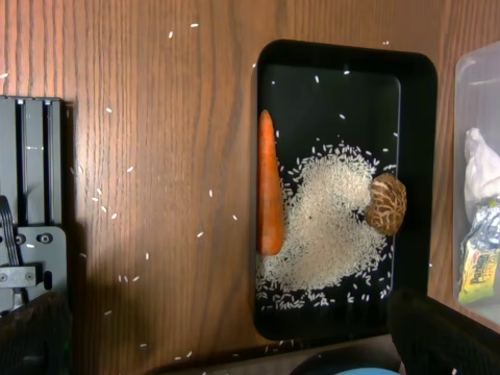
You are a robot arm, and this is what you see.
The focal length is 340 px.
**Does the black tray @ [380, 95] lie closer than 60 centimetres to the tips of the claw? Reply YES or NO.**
YES

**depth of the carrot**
From where the picture was taken, the carrot is about 31.3 centimetres away.

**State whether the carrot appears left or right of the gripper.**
From the hand's current position, the carrot is to the right.

